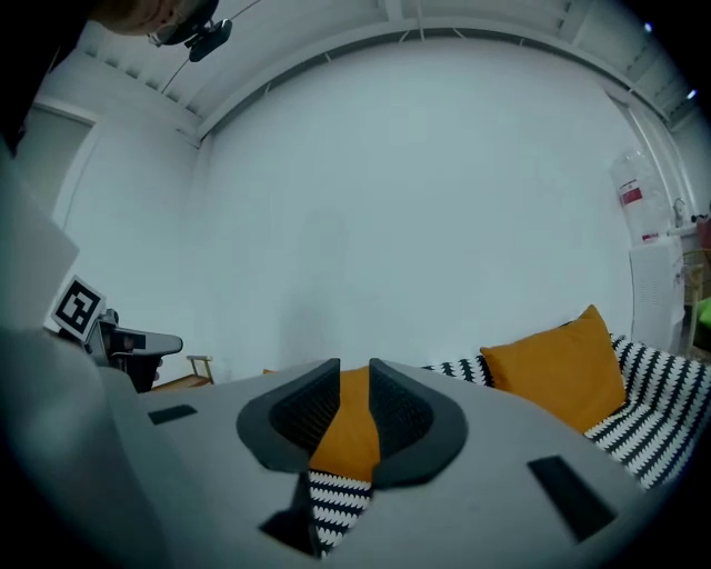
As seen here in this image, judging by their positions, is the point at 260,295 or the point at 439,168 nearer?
the point at 439,168

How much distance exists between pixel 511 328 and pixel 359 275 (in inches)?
23.97

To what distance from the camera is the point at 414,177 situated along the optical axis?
57.6 cm

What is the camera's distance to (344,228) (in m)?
0.651

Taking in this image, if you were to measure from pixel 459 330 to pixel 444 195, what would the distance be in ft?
1.636

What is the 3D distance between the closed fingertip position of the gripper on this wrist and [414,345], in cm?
54.1

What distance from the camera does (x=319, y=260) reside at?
0.679m

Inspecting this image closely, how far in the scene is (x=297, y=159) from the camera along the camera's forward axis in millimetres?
724

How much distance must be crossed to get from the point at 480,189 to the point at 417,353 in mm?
665

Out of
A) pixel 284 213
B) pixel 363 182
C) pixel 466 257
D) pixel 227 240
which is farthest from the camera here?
pixel 227 240

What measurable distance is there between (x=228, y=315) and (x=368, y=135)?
3.911ft

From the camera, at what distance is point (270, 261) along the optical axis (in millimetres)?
747

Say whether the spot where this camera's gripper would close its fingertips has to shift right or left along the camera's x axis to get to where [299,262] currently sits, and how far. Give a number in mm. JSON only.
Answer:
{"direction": "left", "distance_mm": 242}

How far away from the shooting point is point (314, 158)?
0.696 m

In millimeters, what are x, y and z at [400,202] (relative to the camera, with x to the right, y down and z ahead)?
(165, -299, 593)

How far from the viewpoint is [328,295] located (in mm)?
666

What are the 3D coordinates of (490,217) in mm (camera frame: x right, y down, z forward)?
(489, -237, 501)

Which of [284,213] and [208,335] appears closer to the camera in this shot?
[284,213]

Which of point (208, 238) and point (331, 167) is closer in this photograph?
point (331, 167)

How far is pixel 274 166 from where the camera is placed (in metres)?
0.761

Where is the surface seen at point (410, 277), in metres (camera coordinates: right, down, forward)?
(0.190, -0.016, 0.582)

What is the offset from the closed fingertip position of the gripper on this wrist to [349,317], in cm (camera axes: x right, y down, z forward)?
(-2.2, 8.4, 53.3)

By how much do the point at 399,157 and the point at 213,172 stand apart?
1.368 m

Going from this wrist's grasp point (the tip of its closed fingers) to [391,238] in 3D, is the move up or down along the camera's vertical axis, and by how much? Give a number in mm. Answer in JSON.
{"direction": "up", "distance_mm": 213}

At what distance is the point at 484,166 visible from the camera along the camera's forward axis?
19.53 inches

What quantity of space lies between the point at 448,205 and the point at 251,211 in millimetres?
946

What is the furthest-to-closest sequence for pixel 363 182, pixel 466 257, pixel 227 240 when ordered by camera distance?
pixel 227 240 > pixel 363 182 > pixel 466 257
